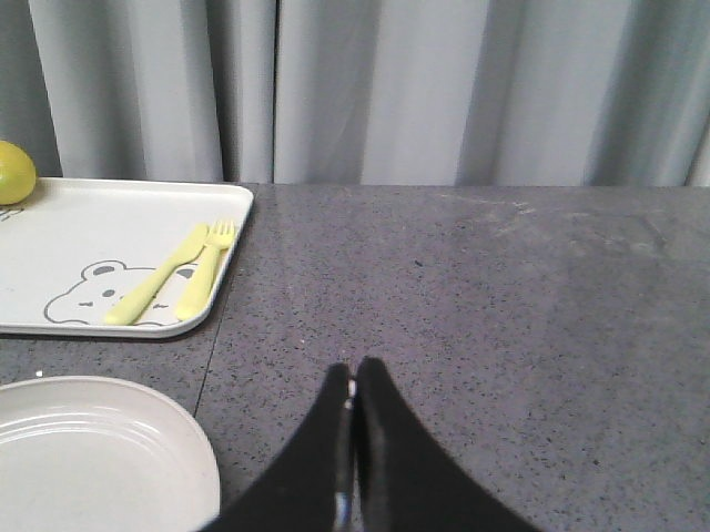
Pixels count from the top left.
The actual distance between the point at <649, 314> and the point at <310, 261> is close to 29 centimetres.
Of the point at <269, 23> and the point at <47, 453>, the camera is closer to the point at <47, 453>.
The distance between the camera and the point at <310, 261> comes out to 51 centimetres.
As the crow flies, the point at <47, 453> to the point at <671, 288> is 50 centimetres.
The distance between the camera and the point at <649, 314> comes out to 45 centimetres.
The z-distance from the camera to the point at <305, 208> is 61 centimetres.
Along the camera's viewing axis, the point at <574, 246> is 55 centimetres out.
